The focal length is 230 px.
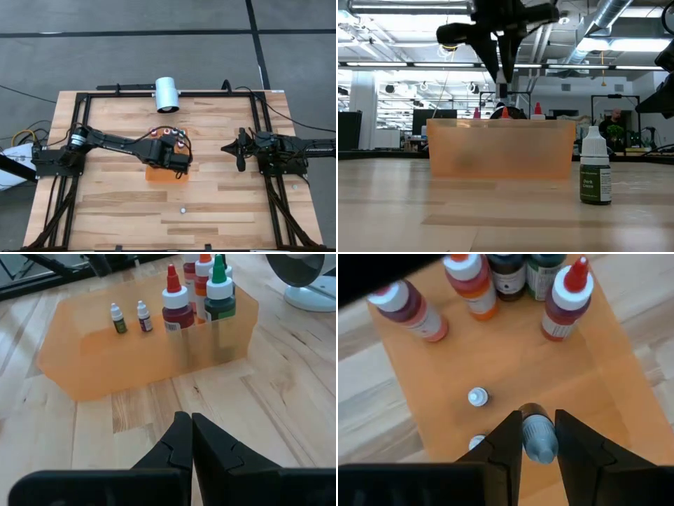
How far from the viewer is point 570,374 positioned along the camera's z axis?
0.793ft

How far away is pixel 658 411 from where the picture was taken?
0.230 metres

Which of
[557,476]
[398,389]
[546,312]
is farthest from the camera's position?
[398,389]

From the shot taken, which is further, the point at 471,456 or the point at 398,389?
the point at 398,389

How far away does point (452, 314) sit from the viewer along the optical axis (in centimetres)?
26.0

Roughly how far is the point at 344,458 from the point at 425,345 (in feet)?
0.510

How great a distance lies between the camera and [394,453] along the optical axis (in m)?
0.255

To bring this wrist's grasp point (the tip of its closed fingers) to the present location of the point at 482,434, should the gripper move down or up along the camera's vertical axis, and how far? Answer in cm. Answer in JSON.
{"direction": "down", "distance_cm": 3.8}

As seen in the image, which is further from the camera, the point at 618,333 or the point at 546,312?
the point at 618,333

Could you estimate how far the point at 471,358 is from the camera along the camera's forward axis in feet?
0.834

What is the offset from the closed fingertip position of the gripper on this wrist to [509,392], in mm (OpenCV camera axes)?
(-13, -7, 139)

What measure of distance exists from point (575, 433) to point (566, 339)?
185 millimetres

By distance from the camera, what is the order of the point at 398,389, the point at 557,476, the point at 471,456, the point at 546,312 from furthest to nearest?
1. the point at 398,389
2. the point at 557,476
3. the point at 546,312
4. the point at 471,456

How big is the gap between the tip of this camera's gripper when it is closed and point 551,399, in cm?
13.8

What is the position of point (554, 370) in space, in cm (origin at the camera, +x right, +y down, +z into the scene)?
(5.3, -1.0, 24.4)

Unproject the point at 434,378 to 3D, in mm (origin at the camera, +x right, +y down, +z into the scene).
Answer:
(-78, -2, 257)

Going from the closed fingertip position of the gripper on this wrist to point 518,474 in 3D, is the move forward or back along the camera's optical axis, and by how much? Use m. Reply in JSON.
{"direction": "back", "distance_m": 0.034}

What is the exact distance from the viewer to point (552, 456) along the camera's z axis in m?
0.087

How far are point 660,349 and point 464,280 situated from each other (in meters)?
0.213

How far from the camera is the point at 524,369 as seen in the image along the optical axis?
247mm

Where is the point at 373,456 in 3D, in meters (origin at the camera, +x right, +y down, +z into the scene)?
(-0.146, 0.084, 0.257)

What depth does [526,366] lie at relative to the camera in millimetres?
247

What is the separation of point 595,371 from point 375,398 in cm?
24.5

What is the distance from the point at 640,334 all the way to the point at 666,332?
29mm

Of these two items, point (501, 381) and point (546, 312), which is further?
point (501, 381)

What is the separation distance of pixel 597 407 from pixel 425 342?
0.202 meters

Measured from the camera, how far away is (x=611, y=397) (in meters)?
0.236
